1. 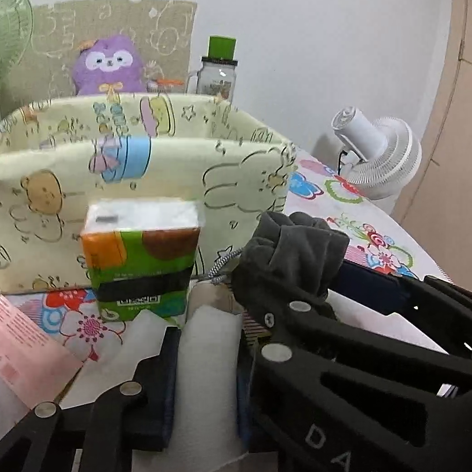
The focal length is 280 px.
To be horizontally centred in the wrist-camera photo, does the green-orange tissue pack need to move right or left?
right

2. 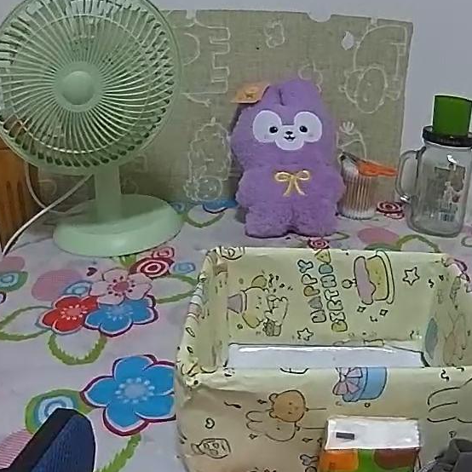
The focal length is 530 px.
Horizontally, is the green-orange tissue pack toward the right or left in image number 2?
right

